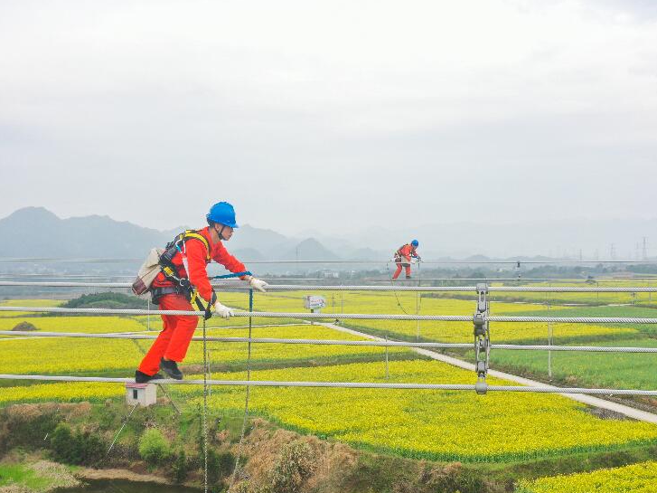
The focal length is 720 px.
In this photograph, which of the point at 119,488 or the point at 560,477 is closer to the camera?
the point at 560,477

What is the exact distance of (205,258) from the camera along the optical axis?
656cm

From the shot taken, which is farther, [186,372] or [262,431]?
[186,372]

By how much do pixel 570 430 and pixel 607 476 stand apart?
1929mm

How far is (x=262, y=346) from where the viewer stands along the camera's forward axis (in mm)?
22716

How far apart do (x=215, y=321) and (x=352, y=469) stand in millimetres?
17922

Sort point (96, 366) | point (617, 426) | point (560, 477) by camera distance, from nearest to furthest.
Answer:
point (560, 477), point (617, 426), point (96, 366)

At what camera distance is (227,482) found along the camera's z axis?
471 inches

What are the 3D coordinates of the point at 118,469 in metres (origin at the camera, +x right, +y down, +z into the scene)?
(-3.85, 4.11, 13.35)

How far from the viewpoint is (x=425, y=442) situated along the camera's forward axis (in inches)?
457

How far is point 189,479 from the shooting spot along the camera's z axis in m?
12.8

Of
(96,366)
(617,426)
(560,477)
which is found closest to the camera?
(560,477)

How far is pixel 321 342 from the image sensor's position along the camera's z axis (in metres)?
5.79

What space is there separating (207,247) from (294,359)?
13291 mm

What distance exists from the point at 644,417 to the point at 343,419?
18.9 feet

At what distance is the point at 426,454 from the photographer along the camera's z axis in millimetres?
11037

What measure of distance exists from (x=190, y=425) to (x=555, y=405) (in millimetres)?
7196

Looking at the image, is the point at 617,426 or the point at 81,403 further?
the point at 81,403

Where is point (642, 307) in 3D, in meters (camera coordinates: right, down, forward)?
(13.77, 2.65, 31.05)

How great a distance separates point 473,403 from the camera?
47.7ft

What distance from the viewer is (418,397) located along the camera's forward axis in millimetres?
15260

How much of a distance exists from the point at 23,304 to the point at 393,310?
18841 mm

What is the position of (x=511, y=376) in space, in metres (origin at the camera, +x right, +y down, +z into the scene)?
(4.49, 3.19, 17.43)
